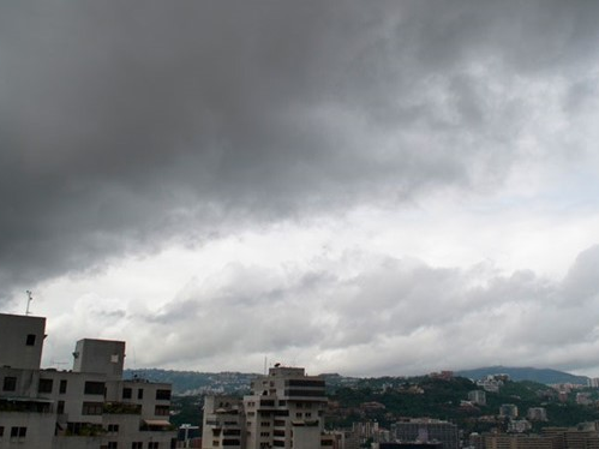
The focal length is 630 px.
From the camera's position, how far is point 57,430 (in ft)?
186

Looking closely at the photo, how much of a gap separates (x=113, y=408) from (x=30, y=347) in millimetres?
10459

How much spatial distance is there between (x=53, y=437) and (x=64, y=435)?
1524 mm

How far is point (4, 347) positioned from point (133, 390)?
53.7 ft

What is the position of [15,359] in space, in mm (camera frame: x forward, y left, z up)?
(61468, 27108, -12885)

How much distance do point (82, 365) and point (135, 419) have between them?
11.2m

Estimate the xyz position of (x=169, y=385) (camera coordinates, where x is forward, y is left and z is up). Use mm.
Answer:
(75618, 15362, -19185)

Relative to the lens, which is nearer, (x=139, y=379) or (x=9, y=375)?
(x=9, y=375)

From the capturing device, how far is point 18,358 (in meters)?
61.6

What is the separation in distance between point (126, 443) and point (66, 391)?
29.8 ft

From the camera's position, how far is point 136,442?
6536cm

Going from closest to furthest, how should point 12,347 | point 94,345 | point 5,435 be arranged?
point 5,435, point 12,347, point 94,345

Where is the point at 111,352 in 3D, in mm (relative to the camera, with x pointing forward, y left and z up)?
(75269, 22143, -15048)

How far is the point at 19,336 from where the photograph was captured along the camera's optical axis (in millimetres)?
61989

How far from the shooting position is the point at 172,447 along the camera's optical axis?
222 ft

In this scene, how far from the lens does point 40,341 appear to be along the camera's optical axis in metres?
62.8

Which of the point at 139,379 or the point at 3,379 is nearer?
the point at 3,379

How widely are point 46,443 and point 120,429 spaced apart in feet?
41.9

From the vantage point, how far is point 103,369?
7449 centimetres

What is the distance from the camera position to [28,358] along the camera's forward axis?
61.9 metres

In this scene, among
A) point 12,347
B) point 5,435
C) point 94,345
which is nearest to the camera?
point 5,435

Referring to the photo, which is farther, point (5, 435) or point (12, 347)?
point (12, 347)

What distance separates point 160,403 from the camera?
241 ft
